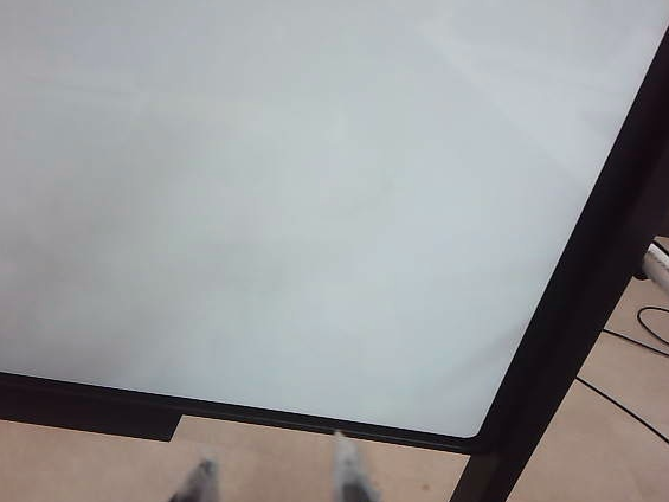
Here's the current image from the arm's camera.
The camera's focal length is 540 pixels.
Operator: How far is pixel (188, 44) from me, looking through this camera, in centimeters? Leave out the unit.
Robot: 25.4
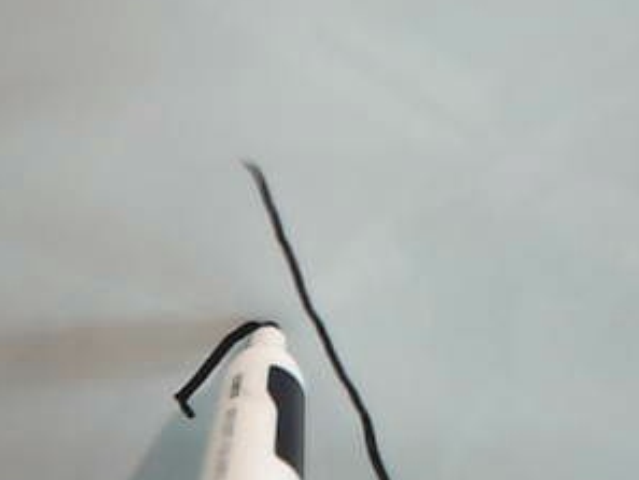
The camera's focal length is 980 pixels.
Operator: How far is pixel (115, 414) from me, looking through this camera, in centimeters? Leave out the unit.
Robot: 22.2
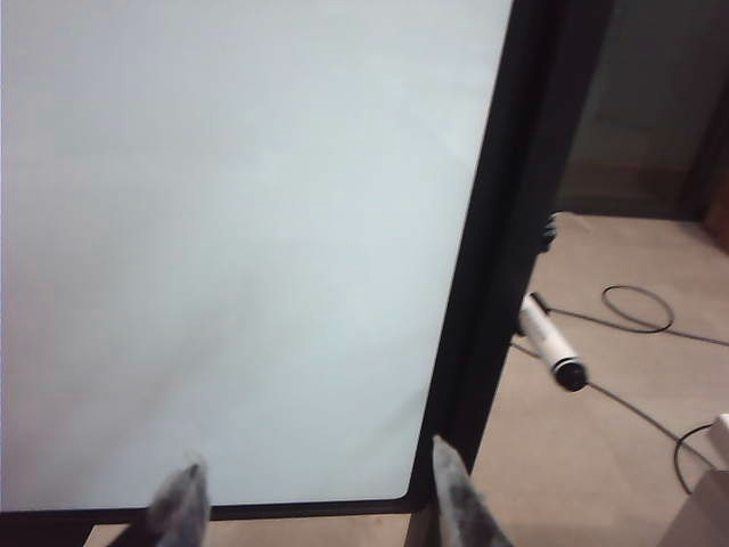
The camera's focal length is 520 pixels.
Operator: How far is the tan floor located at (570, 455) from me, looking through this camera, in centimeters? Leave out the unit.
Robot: 128.6
